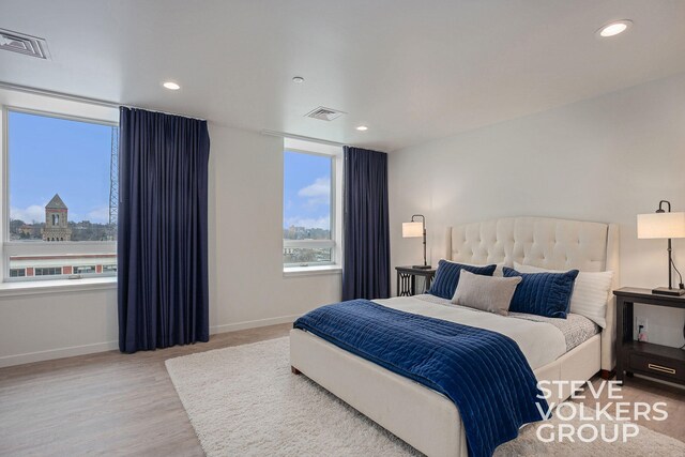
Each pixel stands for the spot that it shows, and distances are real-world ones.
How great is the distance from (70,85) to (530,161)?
451 cm

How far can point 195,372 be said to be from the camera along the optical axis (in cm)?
312

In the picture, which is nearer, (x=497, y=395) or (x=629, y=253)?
(x=497, y=395)

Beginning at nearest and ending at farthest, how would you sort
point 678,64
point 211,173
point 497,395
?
point 497,395, point 678,64, point 211,173

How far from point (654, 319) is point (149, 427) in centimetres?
394

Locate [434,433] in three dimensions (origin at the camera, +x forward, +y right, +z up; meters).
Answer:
(1.83, 0.47, -1.05)

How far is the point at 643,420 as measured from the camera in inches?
92.3

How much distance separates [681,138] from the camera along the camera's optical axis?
2881mm

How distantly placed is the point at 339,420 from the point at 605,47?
10.1 ft

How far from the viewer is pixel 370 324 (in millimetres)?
2543

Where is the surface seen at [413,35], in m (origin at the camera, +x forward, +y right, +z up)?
(2.35, 0.47, 1.26)

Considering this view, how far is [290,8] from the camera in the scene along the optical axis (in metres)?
2.07

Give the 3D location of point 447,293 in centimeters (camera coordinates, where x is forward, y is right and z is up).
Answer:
(373, 110, -68)

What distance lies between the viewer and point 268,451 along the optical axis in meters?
2.03

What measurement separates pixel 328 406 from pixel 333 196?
364cm

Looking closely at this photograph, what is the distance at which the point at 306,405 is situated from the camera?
254cm

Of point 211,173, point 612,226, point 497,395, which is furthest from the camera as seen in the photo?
point 211,173

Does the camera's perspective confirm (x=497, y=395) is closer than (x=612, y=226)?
Yes

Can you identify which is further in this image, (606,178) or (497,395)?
(606,178)

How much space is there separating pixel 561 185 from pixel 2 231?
18.5ft

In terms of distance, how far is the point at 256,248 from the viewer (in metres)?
4.60

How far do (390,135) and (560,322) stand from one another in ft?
9.77

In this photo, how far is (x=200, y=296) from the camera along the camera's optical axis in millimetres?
4047
